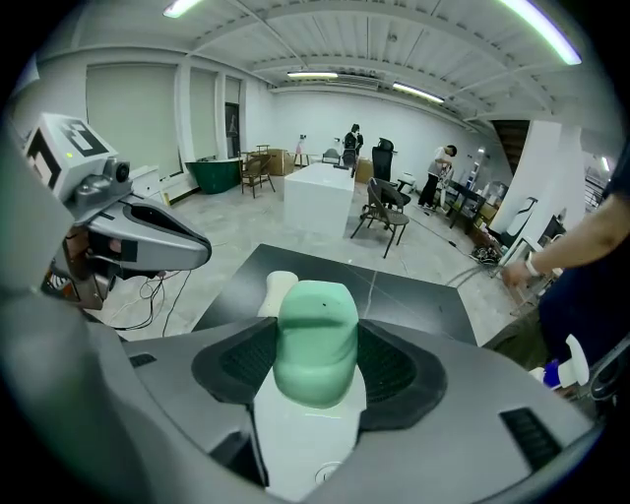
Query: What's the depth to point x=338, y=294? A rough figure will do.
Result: 0.09 m
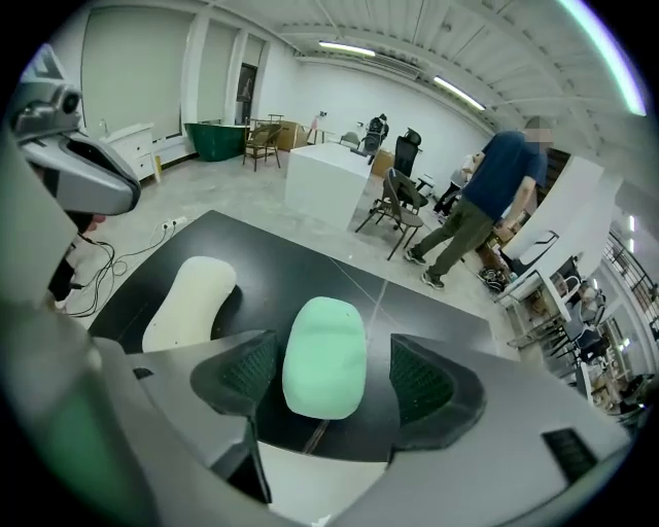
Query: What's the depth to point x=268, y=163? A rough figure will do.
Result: 2.43 m
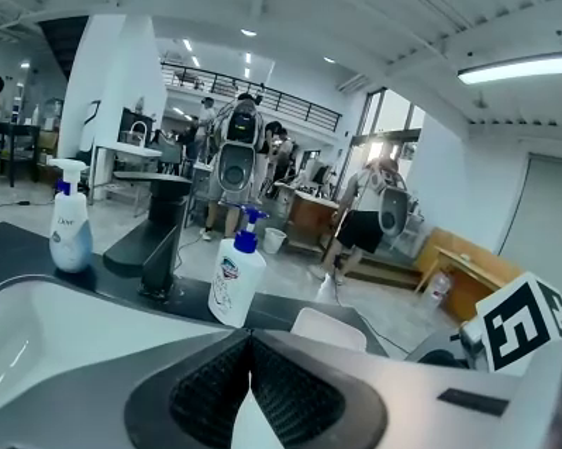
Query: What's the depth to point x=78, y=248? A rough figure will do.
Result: 0.23 m
